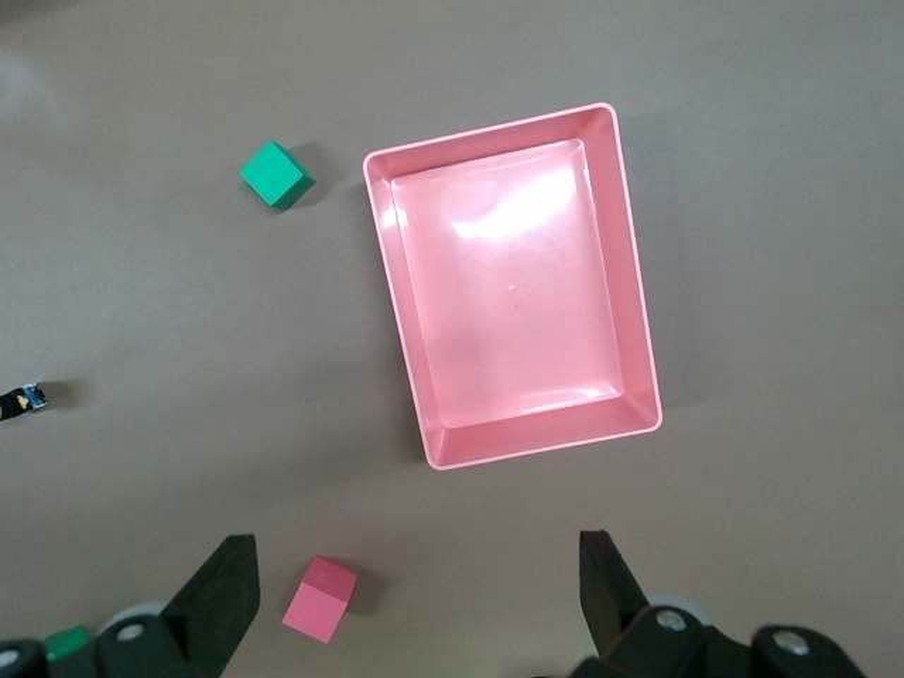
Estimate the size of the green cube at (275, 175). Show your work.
Actual span ≈ 6.1 cm
Edge pixels: (255, 155), (298, 198)
Span in the image = √((298 - 255)² + (198 - 155)²) = 61 px
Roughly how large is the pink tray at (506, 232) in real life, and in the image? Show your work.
Actual span ≈ 32.6 cm
Edge pixels: (486, 129), (554, 448)
Span in the image = √((554 - 486)² + (448 - 129)²) = 326 px
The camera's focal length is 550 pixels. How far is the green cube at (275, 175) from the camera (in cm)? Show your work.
Distance from the camera = focal length × actual span / span in the image = 550 × 6.1 / 61 = 55.0 cm
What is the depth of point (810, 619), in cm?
68.3
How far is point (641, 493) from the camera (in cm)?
66.2
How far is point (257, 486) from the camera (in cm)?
67.7
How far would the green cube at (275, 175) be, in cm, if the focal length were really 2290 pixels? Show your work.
Distance from the camera = focal length × actual span / span in the image = 2290 × 6.1 / 61 = 229.0 cm
